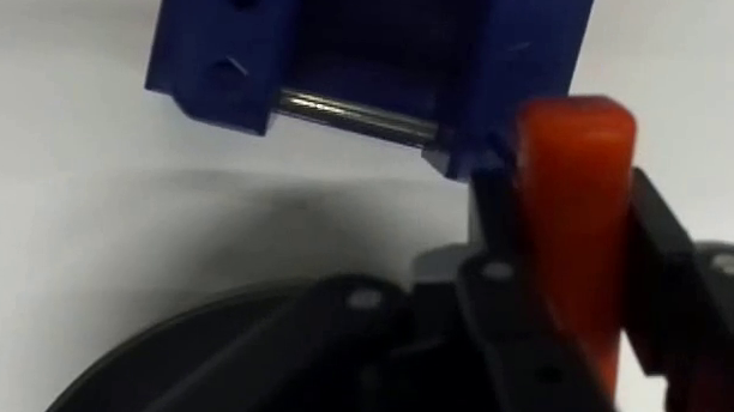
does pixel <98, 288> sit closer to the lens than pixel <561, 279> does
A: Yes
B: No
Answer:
B
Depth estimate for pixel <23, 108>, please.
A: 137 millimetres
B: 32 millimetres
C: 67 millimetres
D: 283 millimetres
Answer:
D
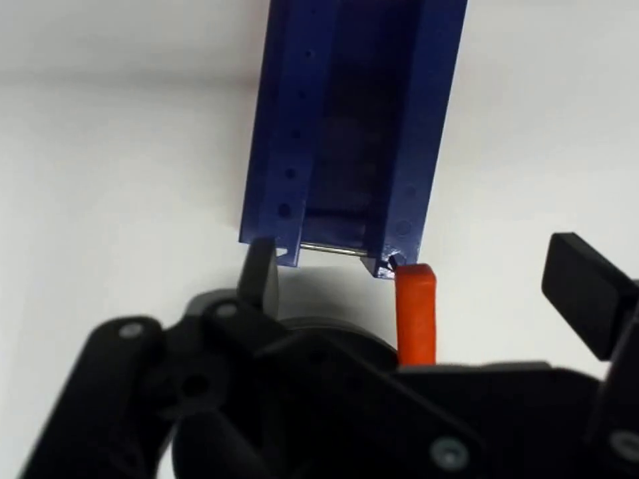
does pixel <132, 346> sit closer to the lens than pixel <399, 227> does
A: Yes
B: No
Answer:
A
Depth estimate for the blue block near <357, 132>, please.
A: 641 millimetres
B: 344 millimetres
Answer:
B
